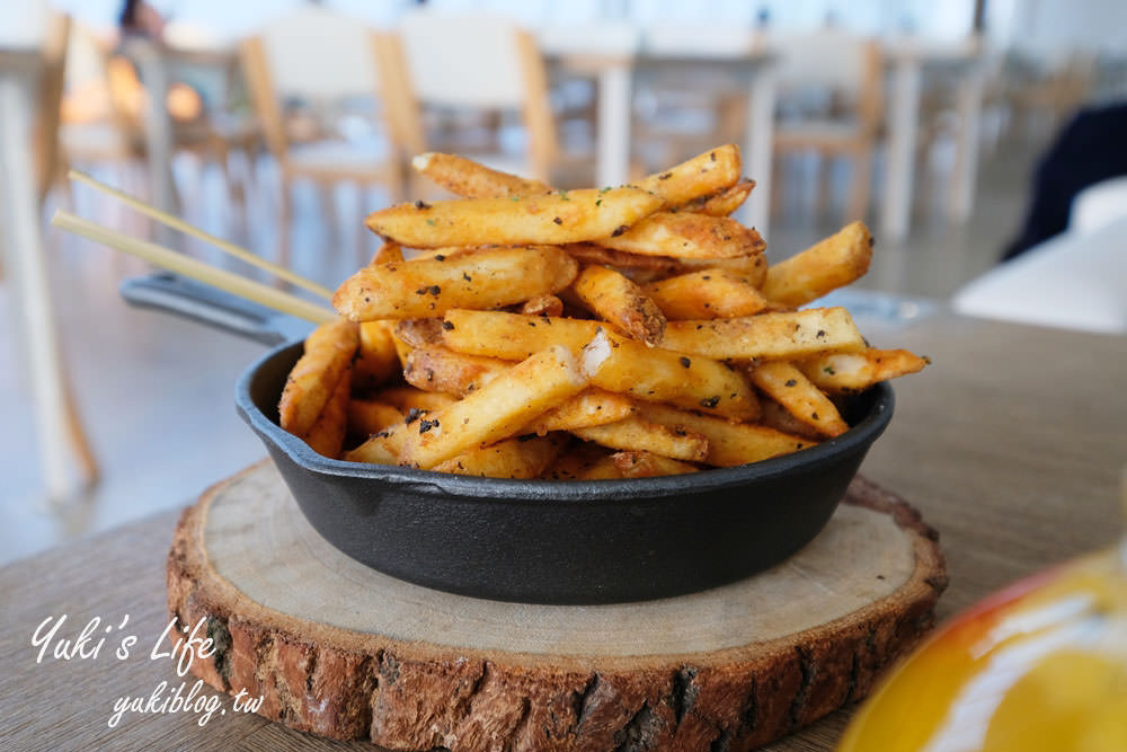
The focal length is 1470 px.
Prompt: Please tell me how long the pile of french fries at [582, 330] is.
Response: About 15.6 cm

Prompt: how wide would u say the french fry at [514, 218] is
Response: About 1.2 cm

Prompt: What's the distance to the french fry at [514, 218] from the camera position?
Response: About 37.3 cm

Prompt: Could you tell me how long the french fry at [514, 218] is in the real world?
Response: About 7.4 cm

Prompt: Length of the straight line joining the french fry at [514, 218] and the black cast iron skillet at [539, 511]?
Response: About 7.8 cm

